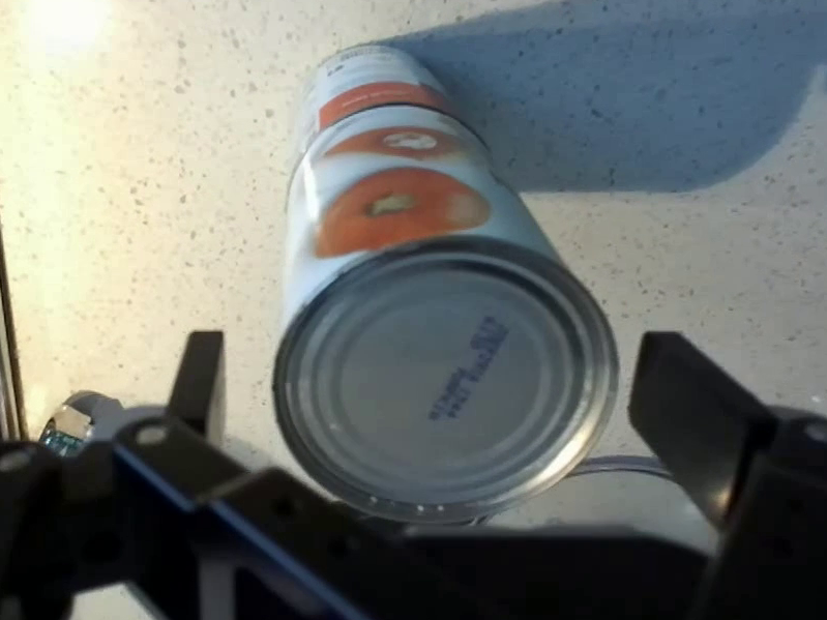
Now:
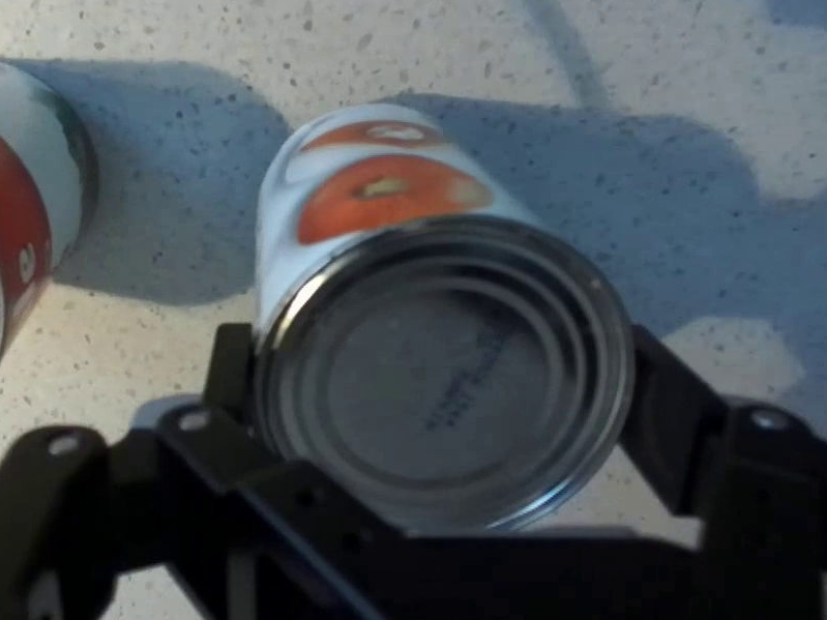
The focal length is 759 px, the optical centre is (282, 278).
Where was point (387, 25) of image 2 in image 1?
out of view
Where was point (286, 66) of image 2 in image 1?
out of view
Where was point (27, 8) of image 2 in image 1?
[407, 4]
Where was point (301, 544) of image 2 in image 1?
on the gripper
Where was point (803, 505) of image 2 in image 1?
on the gripper
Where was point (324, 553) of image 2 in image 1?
on the gripper
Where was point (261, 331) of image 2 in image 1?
moved
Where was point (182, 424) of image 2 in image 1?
on the gripper
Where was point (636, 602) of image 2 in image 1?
on the gripper
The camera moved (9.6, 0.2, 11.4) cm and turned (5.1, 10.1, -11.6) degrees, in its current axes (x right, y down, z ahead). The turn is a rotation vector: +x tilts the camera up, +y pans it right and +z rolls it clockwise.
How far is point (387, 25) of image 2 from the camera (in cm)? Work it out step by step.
Same point in image 1: out of view, so can't triangulate
Depth ≈ 24.8 cm
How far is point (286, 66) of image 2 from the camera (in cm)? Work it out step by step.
Same point in image 1: out of view, so can't triangulate
Depth ≈ 25.1 cm
